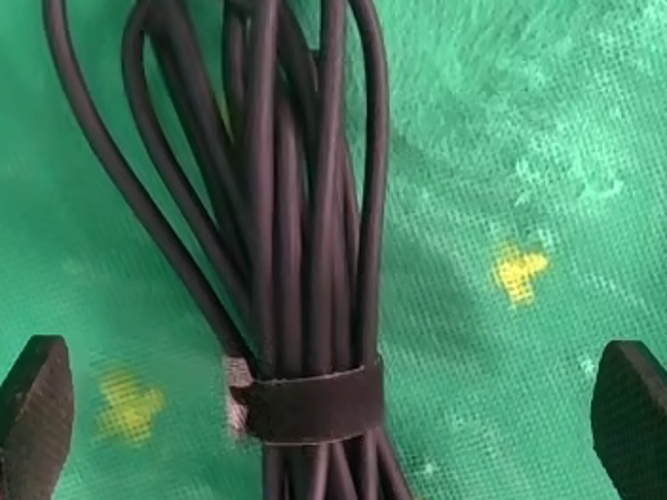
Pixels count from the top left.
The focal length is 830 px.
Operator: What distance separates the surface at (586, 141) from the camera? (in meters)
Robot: 0.148 m
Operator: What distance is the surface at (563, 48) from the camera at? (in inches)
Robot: 5.7 in
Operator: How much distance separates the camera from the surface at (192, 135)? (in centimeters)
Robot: 13.3 cm
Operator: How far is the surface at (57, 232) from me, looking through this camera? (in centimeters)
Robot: 15.0 cm
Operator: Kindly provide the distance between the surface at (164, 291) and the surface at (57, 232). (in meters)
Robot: 0.022 m
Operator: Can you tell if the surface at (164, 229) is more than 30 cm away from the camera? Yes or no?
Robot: No
